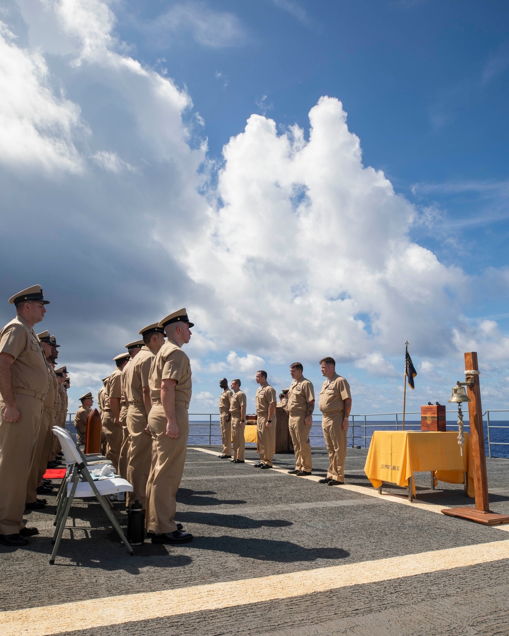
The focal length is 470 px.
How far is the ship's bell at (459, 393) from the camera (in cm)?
534.8
